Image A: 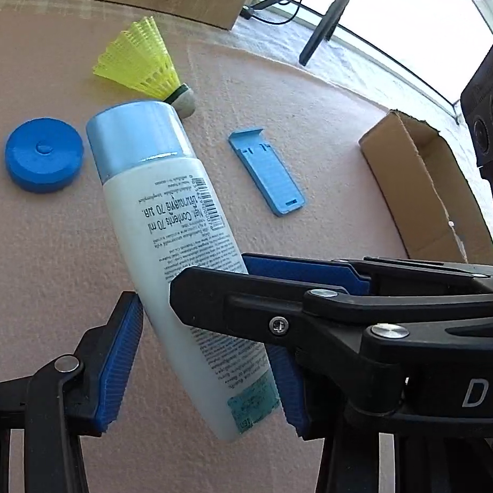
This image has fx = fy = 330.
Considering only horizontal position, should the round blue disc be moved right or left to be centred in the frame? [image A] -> Right.
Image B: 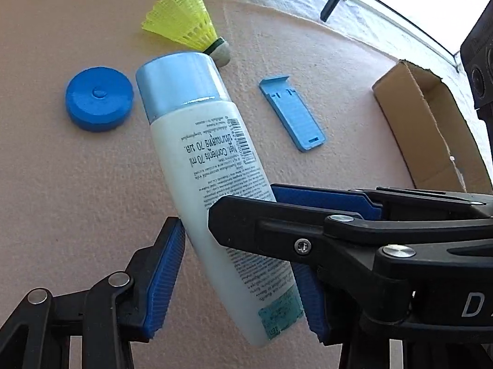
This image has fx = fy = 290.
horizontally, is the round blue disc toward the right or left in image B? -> Left.
